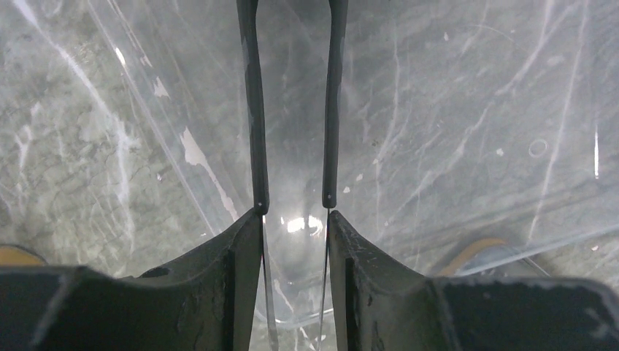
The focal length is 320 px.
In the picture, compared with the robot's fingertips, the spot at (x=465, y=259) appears lower.
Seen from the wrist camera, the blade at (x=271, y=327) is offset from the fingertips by 21 millimeters left.
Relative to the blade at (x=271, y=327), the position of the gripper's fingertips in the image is higher.
